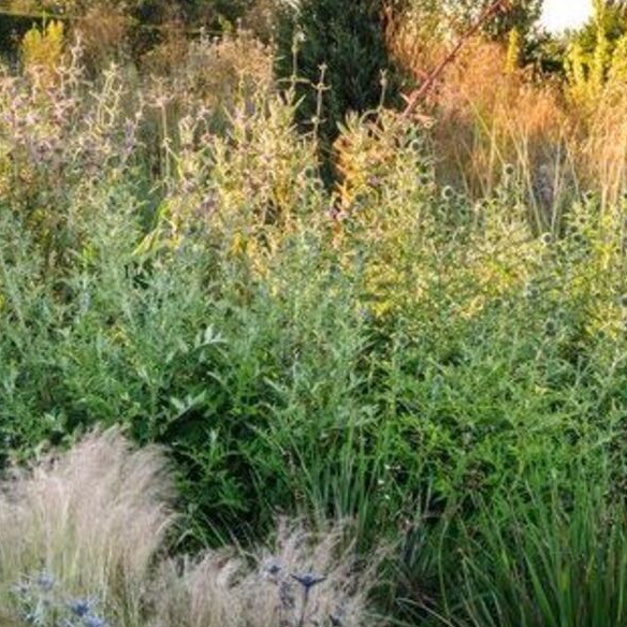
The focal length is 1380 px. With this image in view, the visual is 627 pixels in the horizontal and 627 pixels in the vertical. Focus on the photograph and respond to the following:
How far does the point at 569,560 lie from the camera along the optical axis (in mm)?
3329

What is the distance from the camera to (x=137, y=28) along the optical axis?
22203mm

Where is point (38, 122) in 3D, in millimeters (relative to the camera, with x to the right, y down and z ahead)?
(-1183, -818, 5885)

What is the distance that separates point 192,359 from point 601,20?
36.6 ft

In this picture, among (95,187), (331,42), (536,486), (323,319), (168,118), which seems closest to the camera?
(536,486)

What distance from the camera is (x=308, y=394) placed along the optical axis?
416 cm

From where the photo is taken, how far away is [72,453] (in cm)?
330

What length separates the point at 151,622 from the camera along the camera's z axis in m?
2.82

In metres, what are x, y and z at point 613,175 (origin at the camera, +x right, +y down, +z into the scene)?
(1.79, -0.82, 8.18)

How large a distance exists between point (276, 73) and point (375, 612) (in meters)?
6.91

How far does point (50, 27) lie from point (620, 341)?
13.2m

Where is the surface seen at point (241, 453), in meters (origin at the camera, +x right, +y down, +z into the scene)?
(-0.22, 0.42, 4.21)

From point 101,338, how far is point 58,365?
34 centimetres

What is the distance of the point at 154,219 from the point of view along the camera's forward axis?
7.29 m

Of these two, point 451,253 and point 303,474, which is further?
point 451,253

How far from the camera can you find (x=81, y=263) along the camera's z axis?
5575 millimetres

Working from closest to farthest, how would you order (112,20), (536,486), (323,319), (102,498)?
1. (102,498)
2. (536,486)
3. (323,319)
4. (112,20)

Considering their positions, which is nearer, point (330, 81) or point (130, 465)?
point (130, 465)

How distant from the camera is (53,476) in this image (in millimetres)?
3177

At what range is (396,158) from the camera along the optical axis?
576 cm

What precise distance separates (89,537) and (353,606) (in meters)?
0.60

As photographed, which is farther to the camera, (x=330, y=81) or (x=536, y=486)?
(x=330, y=81)

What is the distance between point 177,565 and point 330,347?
82 centimetres
